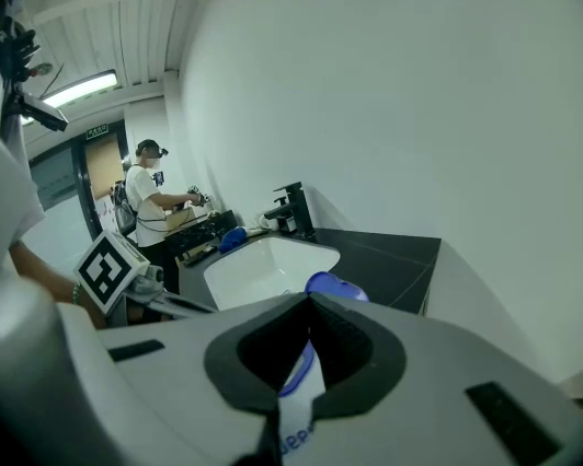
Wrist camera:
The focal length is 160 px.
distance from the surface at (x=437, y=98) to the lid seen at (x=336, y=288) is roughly 36 centimeters
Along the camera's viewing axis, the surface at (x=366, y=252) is 34 centimeters out.
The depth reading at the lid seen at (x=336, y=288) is 20 centimeters.
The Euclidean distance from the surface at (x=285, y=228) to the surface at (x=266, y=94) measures 51 centimeters.
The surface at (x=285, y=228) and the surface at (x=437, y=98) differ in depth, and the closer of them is the surface at (x=437, y=98).
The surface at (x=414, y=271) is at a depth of 23 centimeters.
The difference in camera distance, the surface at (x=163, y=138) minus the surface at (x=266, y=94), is 116 centimeters.
